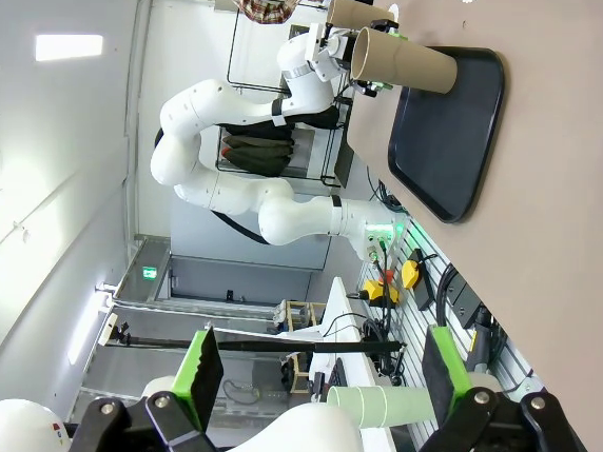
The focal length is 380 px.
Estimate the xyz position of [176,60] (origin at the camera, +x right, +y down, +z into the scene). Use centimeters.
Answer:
(-139.6, -184.0, 380.9)

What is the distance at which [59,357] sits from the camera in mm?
2567

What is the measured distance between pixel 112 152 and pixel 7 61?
1.859 meters

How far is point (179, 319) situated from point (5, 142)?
2416mm

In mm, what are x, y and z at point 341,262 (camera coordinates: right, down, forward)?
(419, 392, 4013)

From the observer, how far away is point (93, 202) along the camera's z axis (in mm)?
3080

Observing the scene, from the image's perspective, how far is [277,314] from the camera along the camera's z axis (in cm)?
369.6

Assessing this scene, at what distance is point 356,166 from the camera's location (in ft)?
12.812

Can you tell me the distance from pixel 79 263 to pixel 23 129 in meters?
1.470

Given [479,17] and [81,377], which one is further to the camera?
[81,377]

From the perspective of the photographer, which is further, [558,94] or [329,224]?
[329,224]

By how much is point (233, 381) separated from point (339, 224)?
9.830 ft

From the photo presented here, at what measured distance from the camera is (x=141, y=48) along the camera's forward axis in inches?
139.98

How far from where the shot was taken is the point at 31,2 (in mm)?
1600

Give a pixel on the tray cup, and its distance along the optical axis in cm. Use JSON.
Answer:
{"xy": [404, 62], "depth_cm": 51.8}

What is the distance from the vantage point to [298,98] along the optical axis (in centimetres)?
81.2

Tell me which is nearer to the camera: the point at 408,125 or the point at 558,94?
the point at 558,94

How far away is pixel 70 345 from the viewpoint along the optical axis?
2780 millimetres
